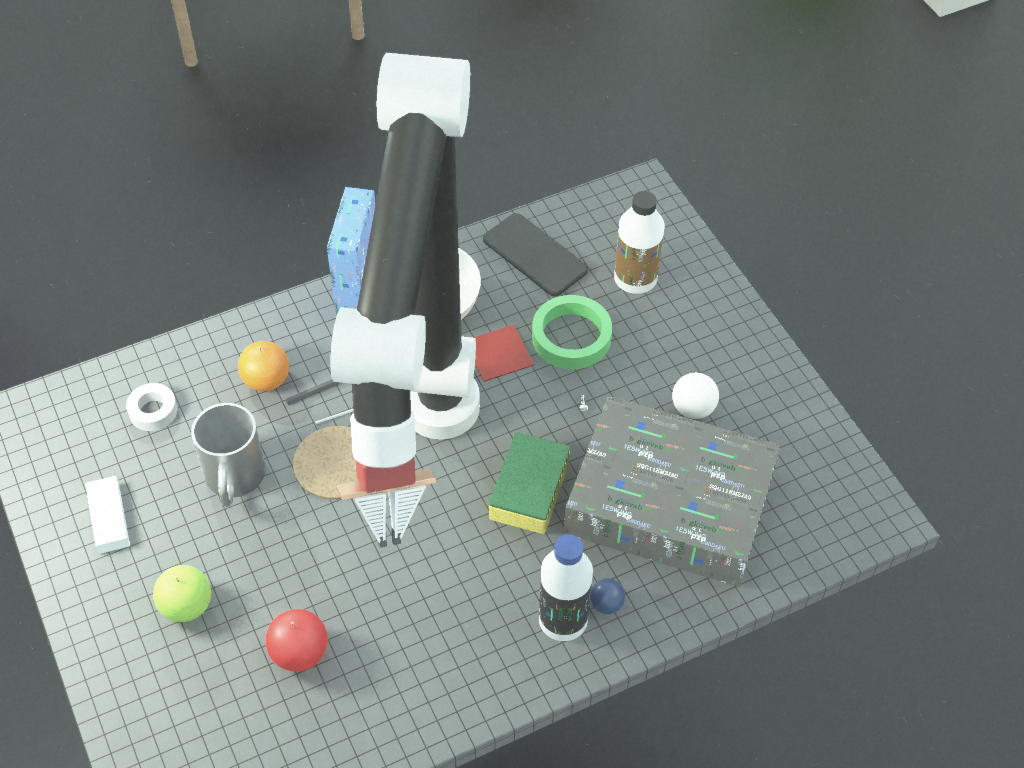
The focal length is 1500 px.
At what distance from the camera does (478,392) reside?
1834 millimetres

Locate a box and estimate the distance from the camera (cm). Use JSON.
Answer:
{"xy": [350, 245], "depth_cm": 179.6}

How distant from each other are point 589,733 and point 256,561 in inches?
35.43

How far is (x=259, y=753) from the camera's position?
1.595 metres

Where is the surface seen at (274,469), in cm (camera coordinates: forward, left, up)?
(180.5, 28.6, -10.3)

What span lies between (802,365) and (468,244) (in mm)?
472

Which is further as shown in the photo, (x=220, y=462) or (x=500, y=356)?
(x=500, y=356)

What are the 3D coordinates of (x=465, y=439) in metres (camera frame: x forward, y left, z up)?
(1.832, 0.057, -0.068)

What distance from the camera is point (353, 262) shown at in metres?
1.810

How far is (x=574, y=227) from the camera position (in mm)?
2037

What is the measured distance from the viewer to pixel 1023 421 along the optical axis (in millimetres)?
2807

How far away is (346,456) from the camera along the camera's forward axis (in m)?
1.812

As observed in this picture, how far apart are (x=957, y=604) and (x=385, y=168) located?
157.8 cm

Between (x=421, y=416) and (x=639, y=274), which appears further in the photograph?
(x=639, y=274)

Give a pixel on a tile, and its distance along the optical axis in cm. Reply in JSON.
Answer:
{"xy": [500, 353], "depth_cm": 190.7}

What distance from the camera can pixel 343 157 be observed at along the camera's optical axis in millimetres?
3194

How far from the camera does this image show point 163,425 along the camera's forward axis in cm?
183.5

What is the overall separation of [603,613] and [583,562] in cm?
12.7

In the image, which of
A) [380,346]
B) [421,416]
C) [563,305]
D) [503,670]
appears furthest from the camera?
[563,305]
